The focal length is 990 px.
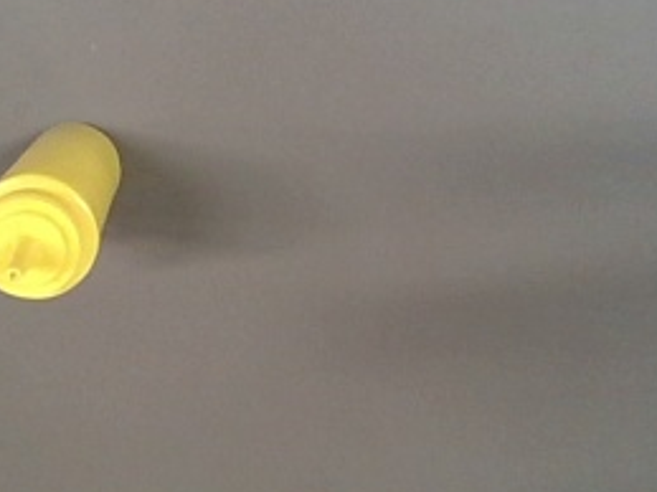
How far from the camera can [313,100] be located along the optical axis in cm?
49.1

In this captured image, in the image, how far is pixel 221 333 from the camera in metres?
0.518

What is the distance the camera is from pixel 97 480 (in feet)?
1.749

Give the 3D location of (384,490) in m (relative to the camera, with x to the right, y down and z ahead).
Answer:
(0.030, 0.135, 0.554)

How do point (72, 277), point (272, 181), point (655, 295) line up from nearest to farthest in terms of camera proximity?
1. point (72, 277)
2. point (272, 181)
3. point (655, 295)

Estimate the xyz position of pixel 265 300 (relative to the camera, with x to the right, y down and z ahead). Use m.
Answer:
(-0.034, 0.028, 0.516)

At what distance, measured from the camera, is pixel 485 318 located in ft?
1.752

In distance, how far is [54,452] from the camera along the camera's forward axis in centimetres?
52.5

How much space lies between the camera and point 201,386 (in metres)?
0.525

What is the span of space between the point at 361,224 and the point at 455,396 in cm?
11.1

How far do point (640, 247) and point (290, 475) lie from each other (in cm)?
22.3

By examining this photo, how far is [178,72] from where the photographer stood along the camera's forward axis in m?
0.479

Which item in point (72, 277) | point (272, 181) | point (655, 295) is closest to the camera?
point (72, 277)

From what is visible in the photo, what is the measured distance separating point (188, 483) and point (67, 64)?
0.236 meters

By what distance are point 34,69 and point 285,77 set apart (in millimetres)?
124

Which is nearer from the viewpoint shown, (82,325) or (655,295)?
(82,325)

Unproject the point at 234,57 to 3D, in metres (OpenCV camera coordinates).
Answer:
(-0.047, -0.093, 0.480)

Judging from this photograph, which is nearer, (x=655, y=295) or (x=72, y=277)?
(x=72, y=277)

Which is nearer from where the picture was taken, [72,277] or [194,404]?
[72,277]

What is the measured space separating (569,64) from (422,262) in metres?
0.124

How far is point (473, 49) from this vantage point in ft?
1.624

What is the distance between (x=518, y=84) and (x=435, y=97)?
0.141 feet

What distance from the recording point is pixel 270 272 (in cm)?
51.2
